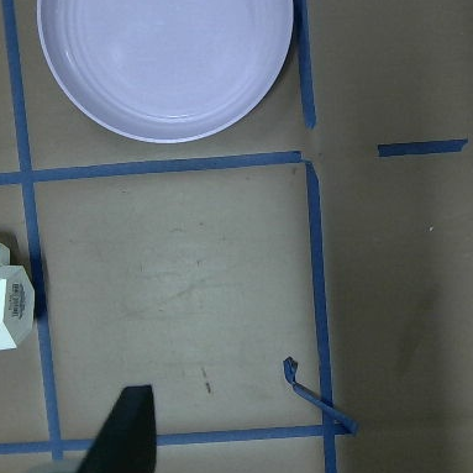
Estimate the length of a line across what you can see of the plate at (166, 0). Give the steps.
Actual span ≈ 19.9 cm
Edges: (37, 14), (292, 14)
Span in the image = 292 − 37 = 255 px
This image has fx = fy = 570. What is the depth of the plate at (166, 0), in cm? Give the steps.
Distance from the camera = focal length × actual span / span in the image = 570 × 19.9 / 255 = 44.5 cm
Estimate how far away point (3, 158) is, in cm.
47.9
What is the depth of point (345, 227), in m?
0.481
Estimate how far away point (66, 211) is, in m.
0.483
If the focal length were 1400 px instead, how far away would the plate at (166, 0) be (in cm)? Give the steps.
Distance from the camera = focal length × actual span / span in the image = 1400 × 19.9 / 255 = 109.3 cm
